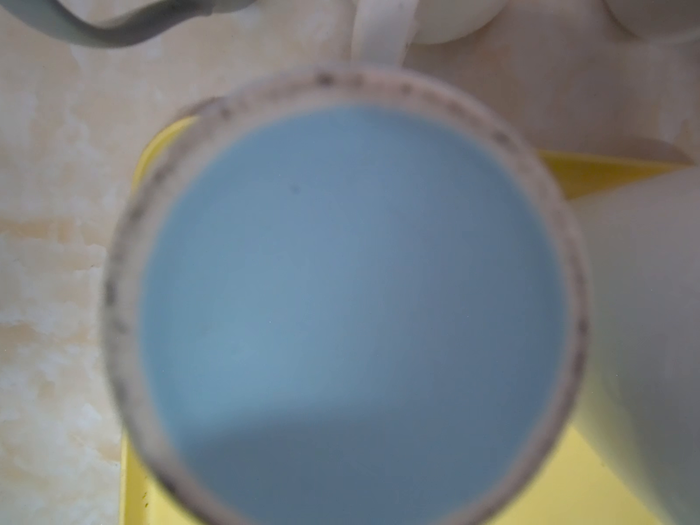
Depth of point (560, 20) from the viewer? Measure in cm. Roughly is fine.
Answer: 13
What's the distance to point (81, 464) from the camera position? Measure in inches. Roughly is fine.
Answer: 6
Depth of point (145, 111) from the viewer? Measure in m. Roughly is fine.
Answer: 0.14
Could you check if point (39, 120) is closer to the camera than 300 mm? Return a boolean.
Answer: True
